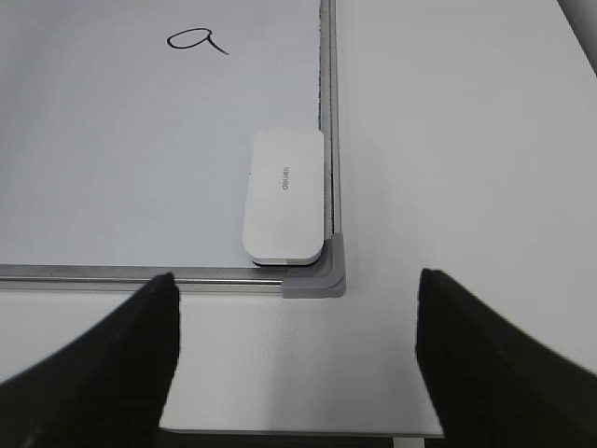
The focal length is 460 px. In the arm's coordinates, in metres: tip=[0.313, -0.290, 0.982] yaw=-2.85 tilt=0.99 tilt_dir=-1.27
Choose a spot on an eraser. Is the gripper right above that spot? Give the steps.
Eraser: at (284, 196)
Where the gripper would land: (296, 418)
Gap right in the picture ~ -0.006 m
Gap up in the picture ~ 0.152 m
Picture right, in the arm's axes = (cos(yaw), sin(yaw)) = (cos(-2.85), sin(-2.85)) = (-0.958, -0.287)
Picture up, in the arm's axes = (-sin(yaw), cos(yaw)) = (0.287, -0.958)
Move = gap right * picture right + gap up * picture up = -0.006 * (-0.958, -0.287) + 0.152 * (0.287, -0.958) = (0.049, -0.144) m
Target = tip + move = (0.313, -0.290) + (0.049, -0.144) = (0.362, -0.434) m
Length of the move = sqrt(0.049**2 + (-0.144)**2) = 0.152 m
Lined up (within 0.02 m)? 0.152 >= 0.02, so no
